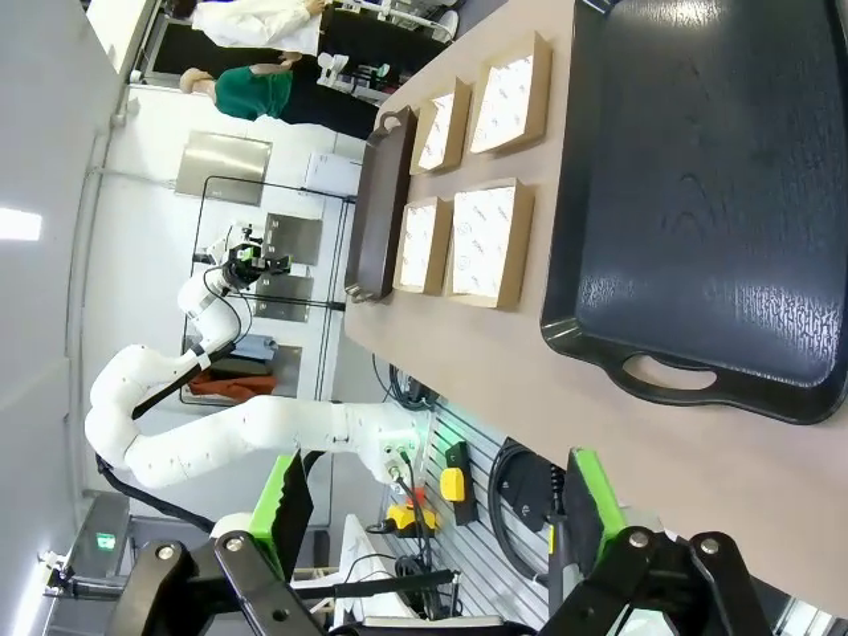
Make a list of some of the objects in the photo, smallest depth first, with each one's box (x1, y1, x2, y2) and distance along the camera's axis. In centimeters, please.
black tray: [542, 0, 848, 424]; 30.8 cm
cardboard box: [469, 32, 553, 154]; 52.4 cm
cardboard box: [445, 179, 534, 309]; 55.6 cm
cardboard box: [394, 197, 453, 295]; 71.7 cm
cardboard box: [411, 80, 472, 175]; 72.2 cm
yellow power plug: [440, 468, 465, 502]; 83.8 cm
black tray: [344, 107, 417, 302]; 93.7 cm
orange cloth: [189, 371, 276, 403]; 373.3 cm
blue cloth: [232, 334, 277, 362]; 385.9 cm

